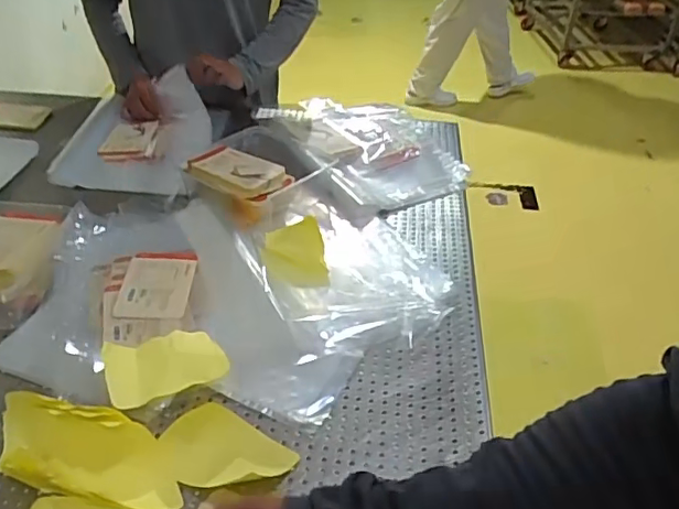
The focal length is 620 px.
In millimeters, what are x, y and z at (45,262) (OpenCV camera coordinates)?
(-368, 10, 752)

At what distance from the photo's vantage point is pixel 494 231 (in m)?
2.581

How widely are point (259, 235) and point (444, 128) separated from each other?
48.2 cm

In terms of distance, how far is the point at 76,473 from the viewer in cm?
56.8

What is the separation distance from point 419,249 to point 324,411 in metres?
0.332

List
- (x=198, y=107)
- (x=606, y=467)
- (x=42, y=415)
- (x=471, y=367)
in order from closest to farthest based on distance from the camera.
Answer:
(x=606, y=467) → (x=42, y=415) → (x=471, y=367) → (x=198, y=107)

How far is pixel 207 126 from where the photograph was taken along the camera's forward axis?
1.183 m

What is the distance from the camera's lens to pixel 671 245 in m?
2.453

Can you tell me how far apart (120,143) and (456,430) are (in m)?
0.795

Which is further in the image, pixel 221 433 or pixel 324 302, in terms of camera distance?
pixel 324 302

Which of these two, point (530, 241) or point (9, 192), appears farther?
point (530, 241)

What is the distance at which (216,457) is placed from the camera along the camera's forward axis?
0.592 metres

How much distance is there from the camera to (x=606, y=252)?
2475 mm

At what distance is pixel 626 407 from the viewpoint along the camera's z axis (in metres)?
0.373

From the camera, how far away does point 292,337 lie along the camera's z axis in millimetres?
682

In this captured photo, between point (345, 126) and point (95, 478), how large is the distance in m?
0.776

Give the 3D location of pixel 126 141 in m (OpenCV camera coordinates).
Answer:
(-0.392, -0.208, 1.112)

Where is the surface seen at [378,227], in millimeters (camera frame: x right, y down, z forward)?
(58, -41, 938)

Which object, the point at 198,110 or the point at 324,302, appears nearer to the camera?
the point at 324,302

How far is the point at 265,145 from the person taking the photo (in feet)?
3.229

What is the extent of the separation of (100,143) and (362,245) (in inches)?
21.01

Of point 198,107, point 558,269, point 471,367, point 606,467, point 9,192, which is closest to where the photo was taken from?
point 606,467

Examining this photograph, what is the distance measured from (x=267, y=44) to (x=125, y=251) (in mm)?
641
